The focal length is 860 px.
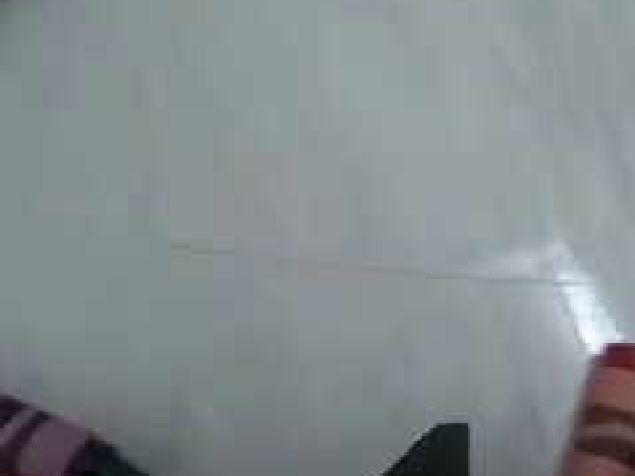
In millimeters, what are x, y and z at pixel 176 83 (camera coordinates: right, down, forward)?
(-17, -19, 118)

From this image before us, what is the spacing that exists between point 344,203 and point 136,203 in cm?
2.6

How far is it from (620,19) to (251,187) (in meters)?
0.053

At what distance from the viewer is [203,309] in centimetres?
10.9

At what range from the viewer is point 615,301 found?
106 millimetres

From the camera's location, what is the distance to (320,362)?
10.7 centimetres

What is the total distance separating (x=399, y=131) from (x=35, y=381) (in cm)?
5.4

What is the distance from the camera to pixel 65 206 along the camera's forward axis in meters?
0.114

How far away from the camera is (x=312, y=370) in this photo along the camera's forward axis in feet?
0.350

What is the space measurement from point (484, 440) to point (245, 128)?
0.162ft

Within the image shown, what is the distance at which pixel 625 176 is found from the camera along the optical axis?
109 millimetres

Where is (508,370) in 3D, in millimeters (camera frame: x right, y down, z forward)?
(24, 16, 104)

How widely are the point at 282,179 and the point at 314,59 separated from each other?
1.7cm

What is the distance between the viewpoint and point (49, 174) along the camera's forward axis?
11.5 centimetres

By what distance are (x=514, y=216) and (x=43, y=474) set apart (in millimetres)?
63

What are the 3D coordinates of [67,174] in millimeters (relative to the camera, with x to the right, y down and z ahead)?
(-30, -7, 115)

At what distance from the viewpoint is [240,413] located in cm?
10.6

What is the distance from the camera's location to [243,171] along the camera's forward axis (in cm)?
11.3
